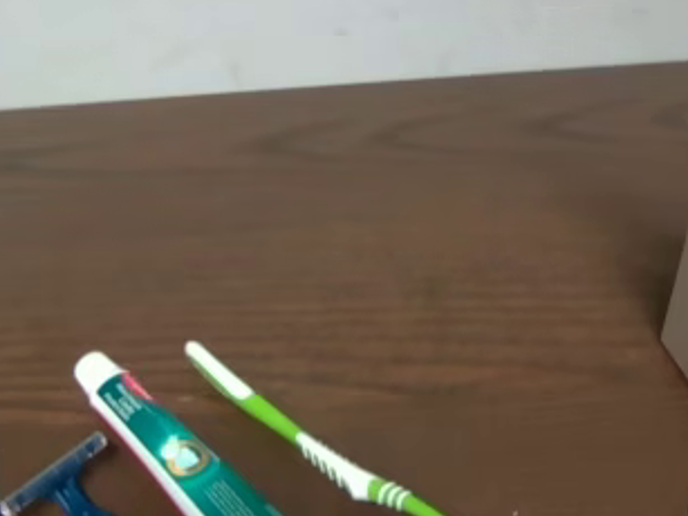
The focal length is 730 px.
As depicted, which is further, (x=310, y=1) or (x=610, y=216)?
(x=310, y=1)

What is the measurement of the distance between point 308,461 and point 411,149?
27.1 cm

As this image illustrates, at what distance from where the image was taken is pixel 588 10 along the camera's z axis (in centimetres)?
57.6

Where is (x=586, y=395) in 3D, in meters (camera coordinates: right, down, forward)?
(0.105, 0.060, 0.320)

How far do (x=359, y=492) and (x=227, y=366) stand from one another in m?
0.097

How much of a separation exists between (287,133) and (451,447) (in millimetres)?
304

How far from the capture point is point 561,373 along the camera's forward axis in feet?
1.090

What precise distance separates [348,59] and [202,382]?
0.341 m

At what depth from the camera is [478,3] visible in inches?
22.38

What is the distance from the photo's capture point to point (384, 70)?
598mm

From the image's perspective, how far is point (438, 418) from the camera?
0.315 meters

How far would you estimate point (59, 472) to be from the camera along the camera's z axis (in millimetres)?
291

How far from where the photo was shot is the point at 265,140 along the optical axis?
1.738 ft

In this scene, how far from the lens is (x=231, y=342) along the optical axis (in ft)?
1.180

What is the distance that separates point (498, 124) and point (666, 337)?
0.797 ft

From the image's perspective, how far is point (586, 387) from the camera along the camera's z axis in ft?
1.063

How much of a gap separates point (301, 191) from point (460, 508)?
0.247 metres

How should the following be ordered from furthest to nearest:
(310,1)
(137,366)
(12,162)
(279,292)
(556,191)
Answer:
(310,1), (12,162), (556,191), (279,292), (137,366)

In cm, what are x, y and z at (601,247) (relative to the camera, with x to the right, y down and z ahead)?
(14.3, -0.6, 40.6)

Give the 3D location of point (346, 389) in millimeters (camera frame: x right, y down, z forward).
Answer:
(1, 59, 331)

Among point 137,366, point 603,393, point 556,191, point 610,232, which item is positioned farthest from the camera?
point 556,191

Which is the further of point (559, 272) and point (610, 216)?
point (610, 216)

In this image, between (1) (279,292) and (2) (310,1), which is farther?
(2) (310,1)
